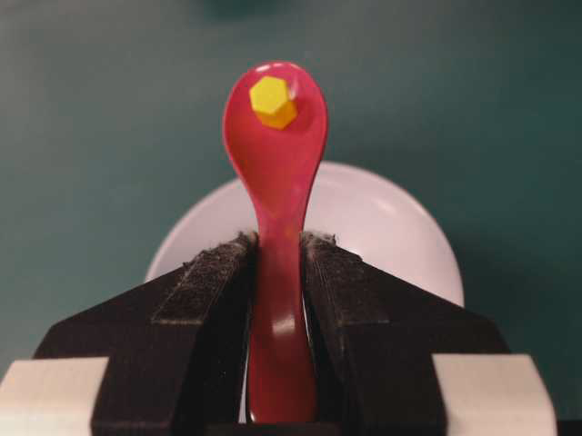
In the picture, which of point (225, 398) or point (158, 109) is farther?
point (158, 109)

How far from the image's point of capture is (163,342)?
0.080 meters

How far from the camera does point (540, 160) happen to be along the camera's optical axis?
0.361 metres

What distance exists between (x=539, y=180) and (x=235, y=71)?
0.759 ft

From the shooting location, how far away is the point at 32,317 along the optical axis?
1.215 feet

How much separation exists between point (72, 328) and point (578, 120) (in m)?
0.367

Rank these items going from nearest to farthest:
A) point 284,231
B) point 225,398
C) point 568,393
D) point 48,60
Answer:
point 225,398, point 284,231, point 568,393, point 48,60

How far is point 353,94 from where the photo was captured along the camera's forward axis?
416mm

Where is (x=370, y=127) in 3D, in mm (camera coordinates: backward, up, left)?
(-398, 67, -56)

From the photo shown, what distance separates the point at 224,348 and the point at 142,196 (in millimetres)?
313

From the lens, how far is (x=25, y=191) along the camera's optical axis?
426mm

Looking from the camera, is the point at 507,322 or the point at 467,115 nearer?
the point at 507,322

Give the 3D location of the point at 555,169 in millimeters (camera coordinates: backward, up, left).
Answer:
(-356, 34, -161)

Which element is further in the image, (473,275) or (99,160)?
(99,160)

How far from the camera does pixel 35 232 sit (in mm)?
404

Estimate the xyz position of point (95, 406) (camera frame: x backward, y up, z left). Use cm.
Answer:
(-7.6, -2.3, 2.5)

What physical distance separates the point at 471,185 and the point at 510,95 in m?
0.076

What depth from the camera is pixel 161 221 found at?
0.391 m

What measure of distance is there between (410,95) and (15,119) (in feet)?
1.002

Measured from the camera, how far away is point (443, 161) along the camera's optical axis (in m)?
0.374

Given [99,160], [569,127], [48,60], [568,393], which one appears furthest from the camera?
[48,60]

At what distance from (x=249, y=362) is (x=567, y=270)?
25.4cm

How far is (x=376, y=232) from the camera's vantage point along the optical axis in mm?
310
